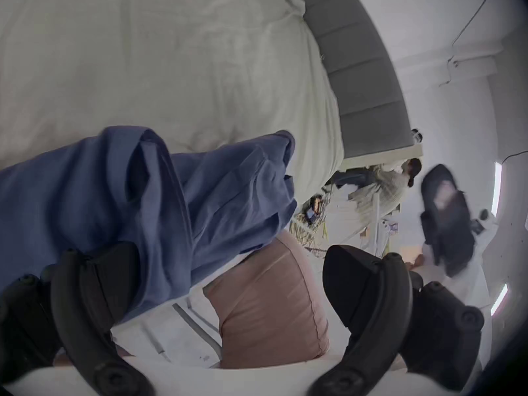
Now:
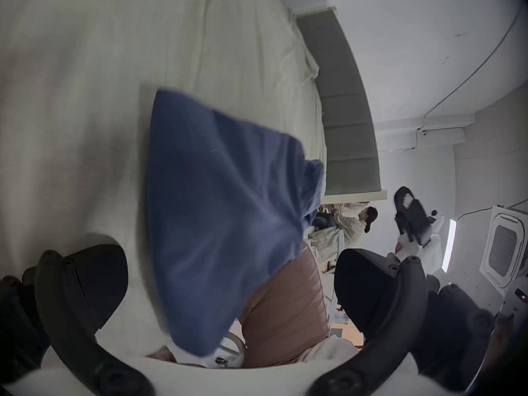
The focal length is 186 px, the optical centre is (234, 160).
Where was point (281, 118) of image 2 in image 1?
[192, 86]
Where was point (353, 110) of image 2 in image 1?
[360, 43]
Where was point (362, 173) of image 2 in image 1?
[388, 125]
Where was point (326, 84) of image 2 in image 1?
[318, 19]
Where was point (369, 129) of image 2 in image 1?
[386, 64]
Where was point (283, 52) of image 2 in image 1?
out of view
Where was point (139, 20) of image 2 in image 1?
out of view
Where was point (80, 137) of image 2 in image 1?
out of view
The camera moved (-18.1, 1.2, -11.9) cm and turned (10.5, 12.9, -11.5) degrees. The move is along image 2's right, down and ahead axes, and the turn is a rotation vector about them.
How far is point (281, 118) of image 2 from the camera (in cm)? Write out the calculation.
In image 1: (192, 86)
Lens distortion: too large to triangulate
Estimated depth ≈ 34.7 cm
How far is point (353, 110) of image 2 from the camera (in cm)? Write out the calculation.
In image 1: (360, 43)
Lens distortion: too large to triangulate
Estimated depth ≈ 75.4 cm
